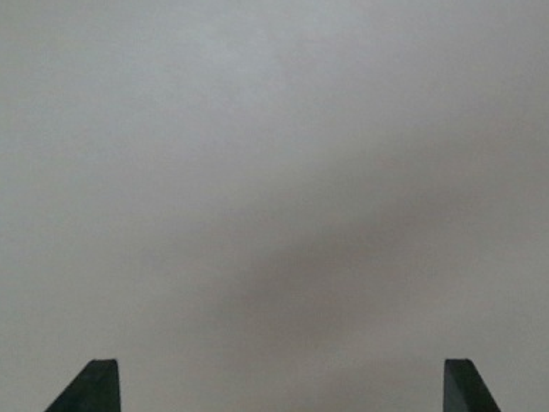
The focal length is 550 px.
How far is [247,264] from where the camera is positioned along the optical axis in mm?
573

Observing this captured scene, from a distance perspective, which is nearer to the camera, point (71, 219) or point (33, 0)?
point (33, 0)

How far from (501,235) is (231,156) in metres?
0.287

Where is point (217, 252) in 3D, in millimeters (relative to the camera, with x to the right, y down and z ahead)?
(-56, 46, 573)

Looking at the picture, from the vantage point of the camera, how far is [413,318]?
1.893ft

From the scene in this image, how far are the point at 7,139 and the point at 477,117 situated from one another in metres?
0.464

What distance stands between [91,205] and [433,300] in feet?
1.187

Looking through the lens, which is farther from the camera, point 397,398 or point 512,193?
point 397,398

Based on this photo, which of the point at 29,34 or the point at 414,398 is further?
the point at 414,398

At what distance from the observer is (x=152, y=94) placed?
0.538 metres

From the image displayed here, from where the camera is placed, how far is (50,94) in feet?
1.776

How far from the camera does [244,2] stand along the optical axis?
51.4 cm

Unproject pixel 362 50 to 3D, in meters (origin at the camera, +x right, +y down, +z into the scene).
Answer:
(0.086, -0.151, 0.519)

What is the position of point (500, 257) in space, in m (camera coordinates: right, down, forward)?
(0.235, 0.054, 0.560)

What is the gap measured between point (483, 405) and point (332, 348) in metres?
0.476

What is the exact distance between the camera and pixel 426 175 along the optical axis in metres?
0.545

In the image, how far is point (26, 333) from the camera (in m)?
0.597

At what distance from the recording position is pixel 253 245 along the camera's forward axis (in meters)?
0.569

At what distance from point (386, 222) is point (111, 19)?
1.096 ft

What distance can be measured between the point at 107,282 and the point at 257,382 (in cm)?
18.8

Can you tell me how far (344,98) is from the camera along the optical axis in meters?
0.531
